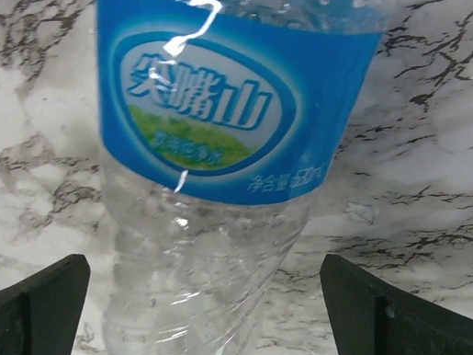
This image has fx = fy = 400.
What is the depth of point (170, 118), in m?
0.080
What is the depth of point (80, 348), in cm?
28.7
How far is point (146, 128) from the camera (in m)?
0.083
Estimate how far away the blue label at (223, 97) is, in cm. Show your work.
Physical size ≈ 3.8 cm
Edges: (205, 199), (238, 18)
Size in pixels = sqrt((238 - 205)^2 + (199 - 18)^2) = 184 px
Depth = focal length * physical size / size in pixels = 400 * 3.8 / 184 = 8.3 cm
